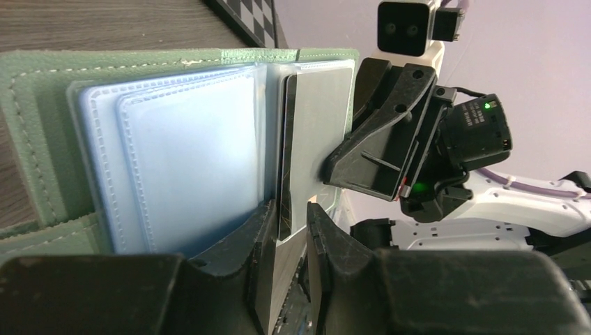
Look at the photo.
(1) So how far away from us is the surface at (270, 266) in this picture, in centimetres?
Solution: 11.3 cm.
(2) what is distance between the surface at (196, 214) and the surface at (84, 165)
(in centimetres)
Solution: 3.9 cm.
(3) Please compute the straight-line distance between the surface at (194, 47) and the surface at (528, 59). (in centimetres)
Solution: 65.1 cm.
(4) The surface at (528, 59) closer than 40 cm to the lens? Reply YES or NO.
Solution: NO.
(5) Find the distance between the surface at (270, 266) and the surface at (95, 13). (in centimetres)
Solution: 26.7 cm.
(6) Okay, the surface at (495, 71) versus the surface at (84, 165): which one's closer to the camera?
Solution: The surface at (84, 165).
